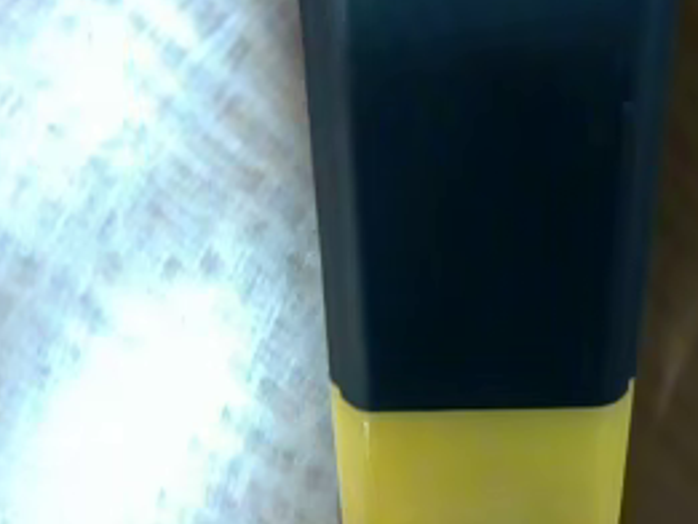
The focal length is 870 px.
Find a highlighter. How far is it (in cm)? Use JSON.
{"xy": [485, 22], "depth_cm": 5.4}
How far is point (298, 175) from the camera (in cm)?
7.5
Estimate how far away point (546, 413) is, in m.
0.07
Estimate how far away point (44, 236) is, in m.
0.08
